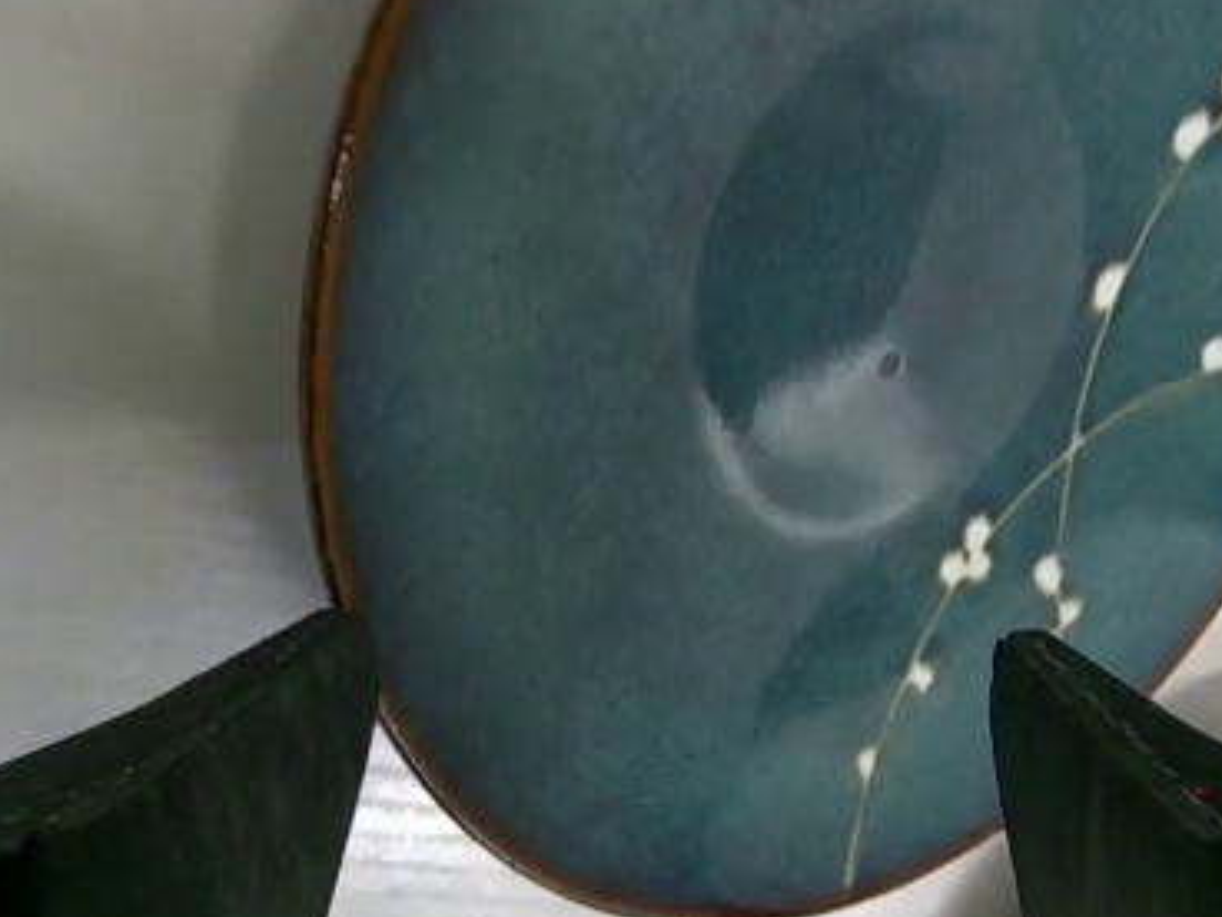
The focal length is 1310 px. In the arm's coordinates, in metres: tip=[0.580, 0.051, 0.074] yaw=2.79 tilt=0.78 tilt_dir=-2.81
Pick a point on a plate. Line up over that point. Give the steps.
Plate: pixel (871, 147)
Spot straight below the gripper: (521, 537)
Gap right in the picture: about 0.068 m
Gap up in the picture: about 0.044 m
Picture right, in the arm's axes = (cos(yaw), sin(yaw)) = (cos(2.79), sin(2.79)) = (-0.939, 0.344)
Picture up, in the arm's axes = (-sin(yaw), cos(yaw)) = (-0.344, -0.939)
Move = gap right * picture right + gap up * picture up = 0.068 * (-0.939, 0.344) + 0.044 * (-0.344, -0.939) = (-0.079, -0.018) m
Target = tip + move = (0.580, 0.051) + (-0.079, -0.018) = (0.501, 0.033) m
Distance to move = sqrt((-0.079)^2 + (-0.018)^2) = 0.081 m
Lined up to begin with (within 0.02 m)? 0.081 >= 0.02, so no
